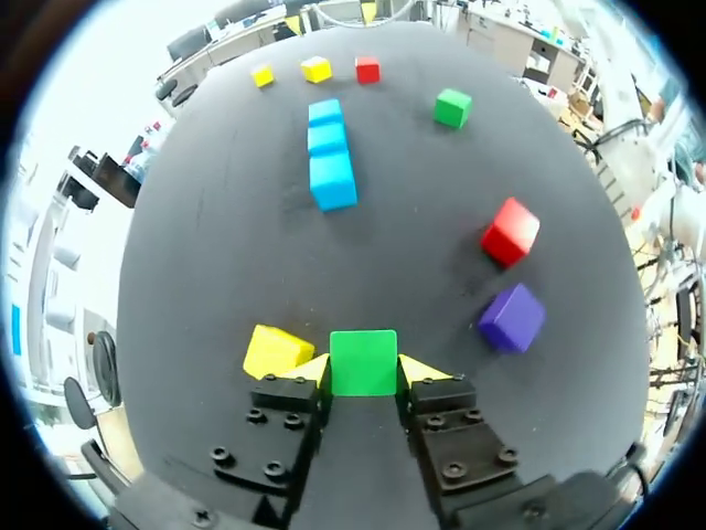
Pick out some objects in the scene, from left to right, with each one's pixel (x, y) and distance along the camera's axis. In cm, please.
- yellow cube: [273, 350]; 11.9 cm
- blue cube: [324, 139]; 16.4 cm
- blue cube: [330, 110]; 17.6 cm
- blue cube: [332, 181]; 14.9 cm
- red cube: [512, 233]; 12.7 cm
- purple cube: [514, 318]; 11.2 cm

